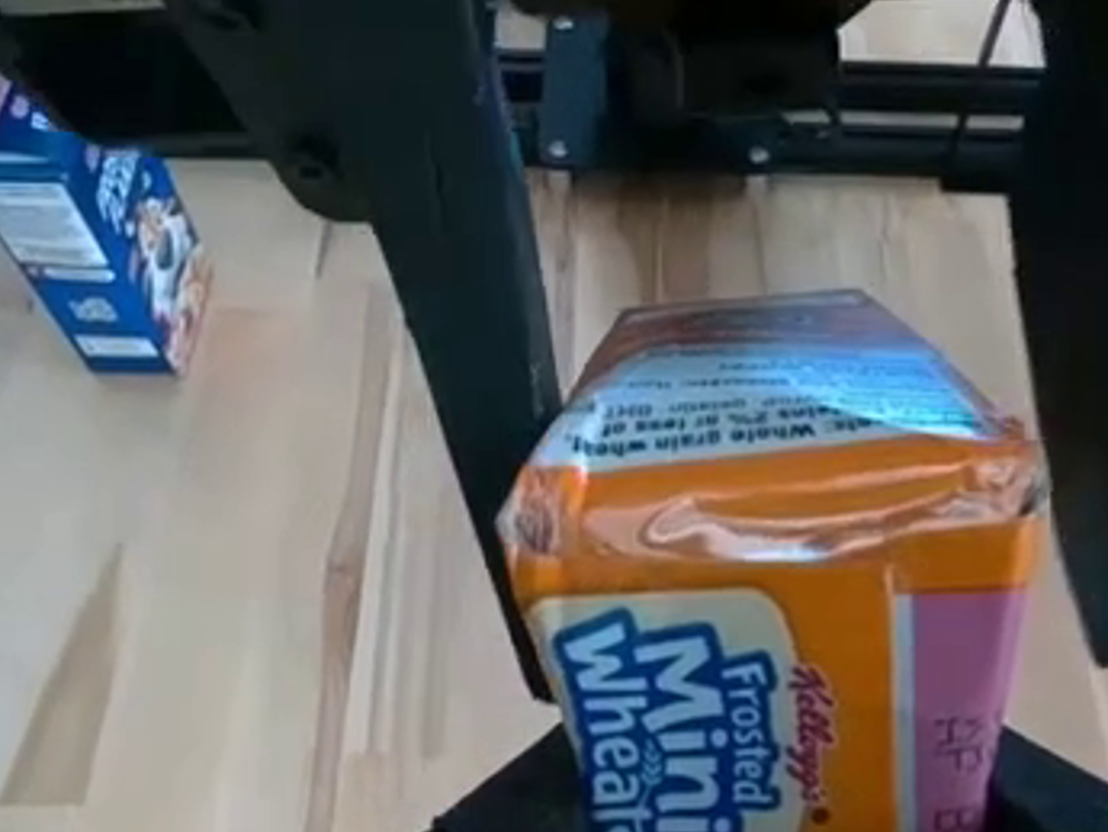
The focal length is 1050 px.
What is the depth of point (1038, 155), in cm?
11.8
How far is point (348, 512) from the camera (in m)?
0.464
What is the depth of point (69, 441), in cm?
47.2
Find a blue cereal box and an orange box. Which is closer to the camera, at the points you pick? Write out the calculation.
Blue cereal box: pixel (75, 200), depth ≈ 39.7 cm
Orange box: pixel (769, 525), depth ≈ 7.5 cm
Compare the depths: 7.5 < 39.7
Answer: orange box
